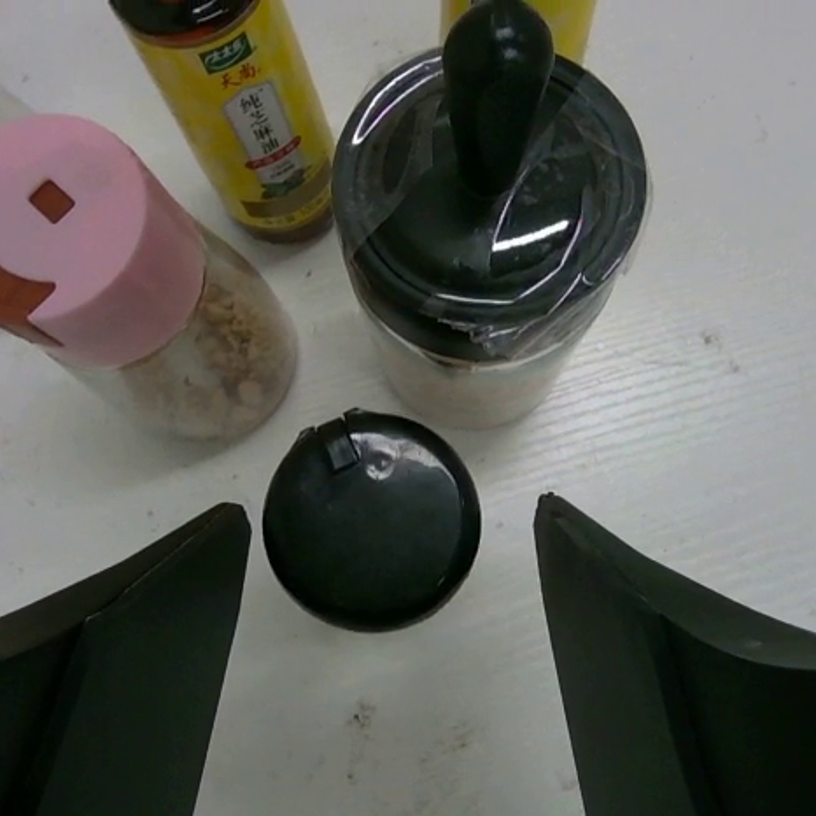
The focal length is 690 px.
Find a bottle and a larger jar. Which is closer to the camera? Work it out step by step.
Bottle: at (225, 62), depth ~ 16.0 cm
Larger jar: at (489, 179), depth ~ 12.5 cm
Depths: 12.5 < 16.0
Closer: larger jar
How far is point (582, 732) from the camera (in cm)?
11.1
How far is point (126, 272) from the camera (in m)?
0.137
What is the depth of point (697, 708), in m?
0.065
